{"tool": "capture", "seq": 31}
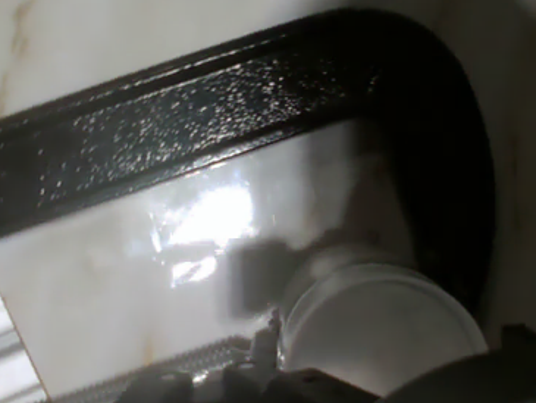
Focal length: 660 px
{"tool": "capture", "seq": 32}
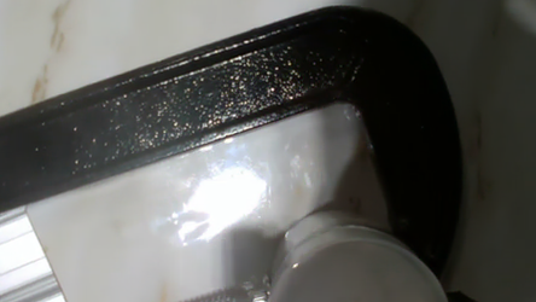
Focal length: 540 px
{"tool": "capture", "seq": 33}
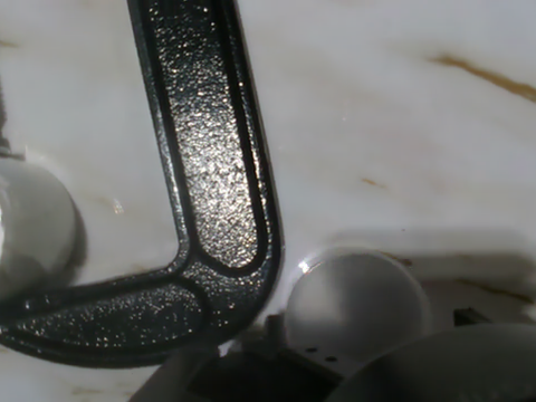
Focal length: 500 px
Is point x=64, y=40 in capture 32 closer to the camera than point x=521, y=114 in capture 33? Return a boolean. False
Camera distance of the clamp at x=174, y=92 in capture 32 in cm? 26.4
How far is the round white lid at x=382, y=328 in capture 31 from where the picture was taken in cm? 21.2
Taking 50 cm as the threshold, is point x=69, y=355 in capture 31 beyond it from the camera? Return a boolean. False
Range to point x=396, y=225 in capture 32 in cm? 27.0
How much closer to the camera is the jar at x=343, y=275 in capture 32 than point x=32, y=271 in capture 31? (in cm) 8.4
